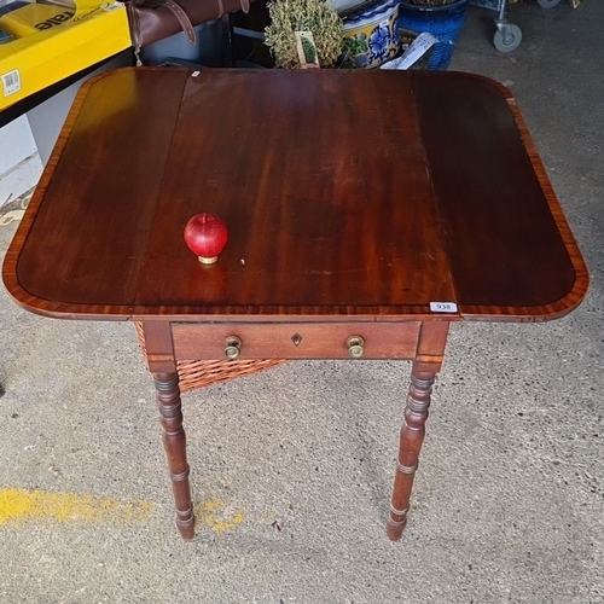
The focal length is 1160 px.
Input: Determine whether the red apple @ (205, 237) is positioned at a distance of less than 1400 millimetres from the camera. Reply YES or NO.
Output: NO
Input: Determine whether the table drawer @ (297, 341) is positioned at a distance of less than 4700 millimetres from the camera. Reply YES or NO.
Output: YES
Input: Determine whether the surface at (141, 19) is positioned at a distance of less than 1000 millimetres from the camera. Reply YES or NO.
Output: NO
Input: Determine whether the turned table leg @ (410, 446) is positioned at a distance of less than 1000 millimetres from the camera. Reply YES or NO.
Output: NO
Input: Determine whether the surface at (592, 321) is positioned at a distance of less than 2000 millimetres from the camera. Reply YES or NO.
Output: NO
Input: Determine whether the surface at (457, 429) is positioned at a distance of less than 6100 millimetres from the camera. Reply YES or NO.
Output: YES
